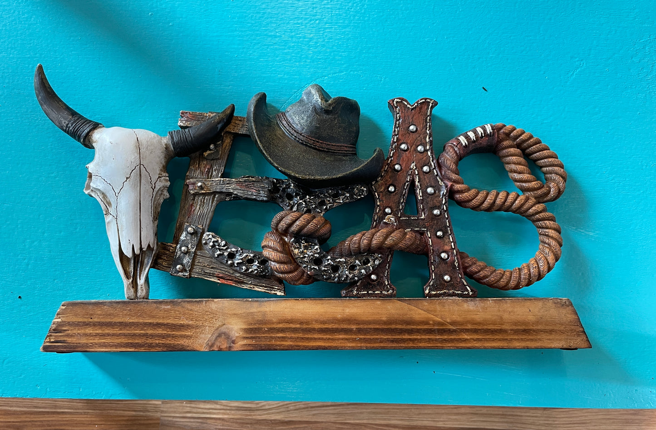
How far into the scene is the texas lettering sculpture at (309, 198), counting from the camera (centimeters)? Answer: 29.2 cm
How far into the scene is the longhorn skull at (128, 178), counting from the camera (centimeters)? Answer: 27.8 cm
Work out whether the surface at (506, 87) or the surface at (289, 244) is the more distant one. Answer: the surface at (506, 87)
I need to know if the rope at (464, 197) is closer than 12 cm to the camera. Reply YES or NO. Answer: NO
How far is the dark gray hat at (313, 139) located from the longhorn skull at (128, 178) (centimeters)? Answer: 10.3 cm
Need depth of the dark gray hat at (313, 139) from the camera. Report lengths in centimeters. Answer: 29.0 cm
